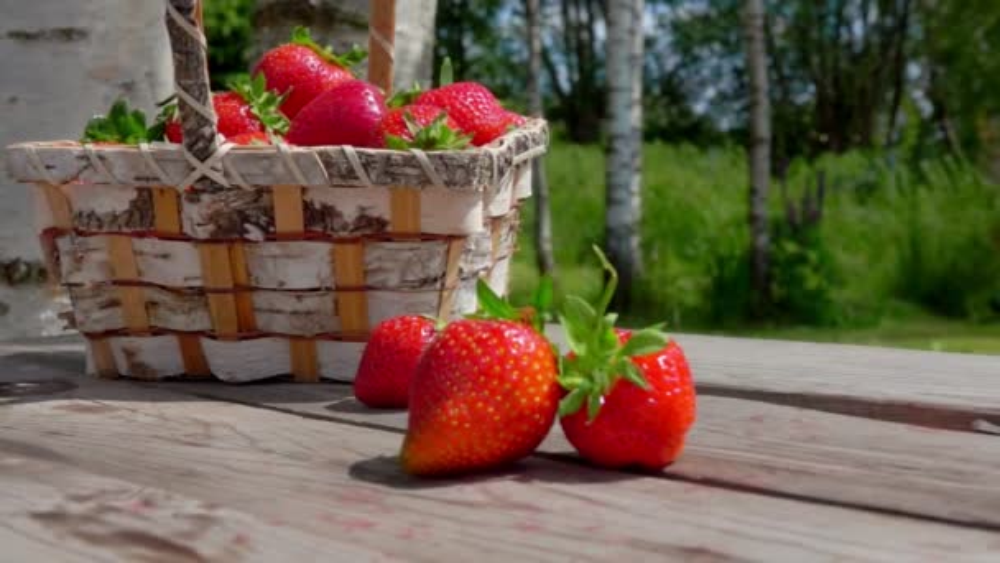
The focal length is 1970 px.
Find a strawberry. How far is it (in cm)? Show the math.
Position in the image: (622, 389)
Endpoints: (596, 249), (655, 469)
Size in pixels = √((655 − 596)² + (469 − 249)²) = 228 px
Physical size ≈ 5.8 cm
Depth = focal length × physical size ÷ size in pixels = 1970 × 5.8 ÷ 228 = 50.1 cm
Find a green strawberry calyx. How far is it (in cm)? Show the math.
Position in the image: (599, 349)
Endpoints: (587, 420), (611, 264)
Size in pixels = √((611 − 587)² + (420 − 264)²) = 158 px
Physical size ≈ 4.0 cm
Depth = focal length × physical size ÷ size in pixels = 1970 × 4.0 ÷ 158 = 49.9 cm
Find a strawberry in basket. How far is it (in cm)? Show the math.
Position in the image: (237, 114)
Endpoints: (160, 124), (280, 104)
Size in pixels = √((280 − 160)² + (124 − 104)²) = 122 px
Physical size ≈ 4.1 cm
Depth = focal length × physical size ÷ size in pixels = 1970 × 4.1 ÷ 122 = 66.2 cm
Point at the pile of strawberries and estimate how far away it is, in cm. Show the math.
Position in the image: (328, 107)
Endpoints: (97, 117), (525, 120)
Size in pixels = √((525 − 97)² + (120 − 117)²) = 428 px
Physical size ≈ 14.1 cm
Depth = focal length × physical size ÷ size in pixels = 1970 × 14.1 ÷ 428 = 64.9 cm
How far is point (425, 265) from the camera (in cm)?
62.3
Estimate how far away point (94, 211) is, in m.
0.643
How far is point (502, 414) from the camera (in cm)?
49.5
